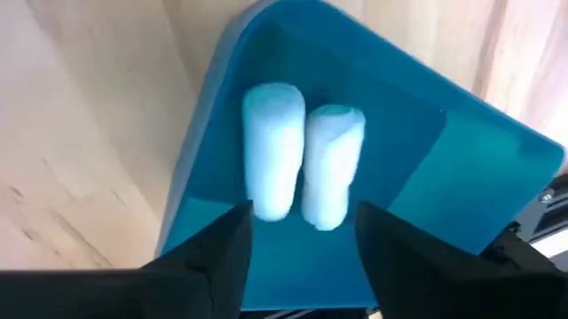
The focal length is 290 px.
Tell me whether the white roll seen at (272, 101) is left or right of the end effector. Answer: left
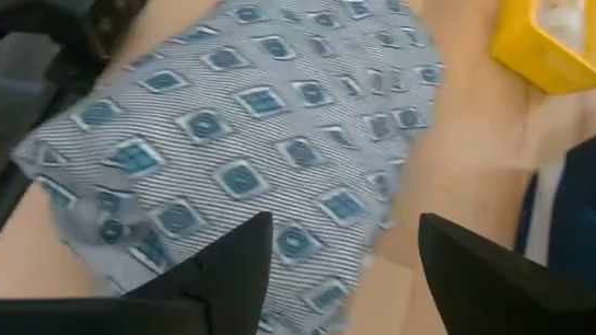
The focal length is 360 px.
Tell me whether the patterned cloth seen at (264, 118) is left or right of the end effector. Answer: left
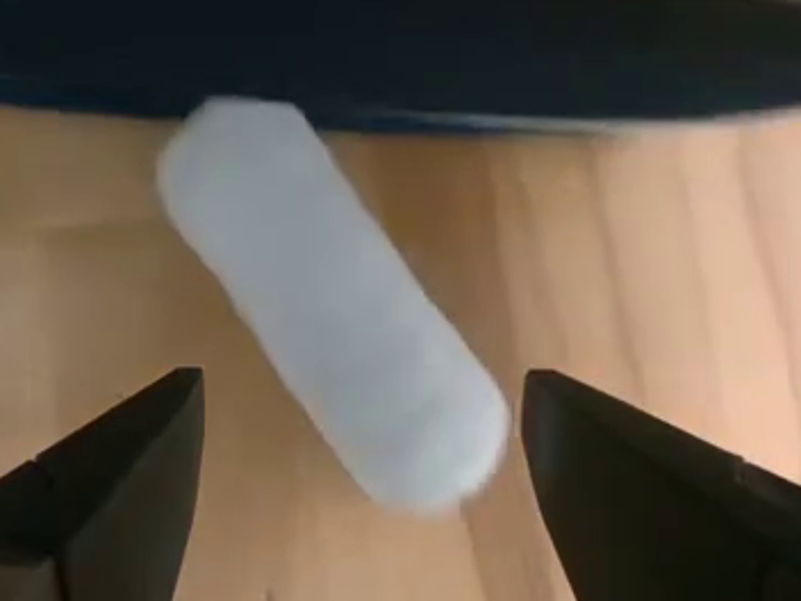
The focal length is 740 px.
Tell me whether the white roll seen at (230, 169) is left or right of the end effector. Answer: left
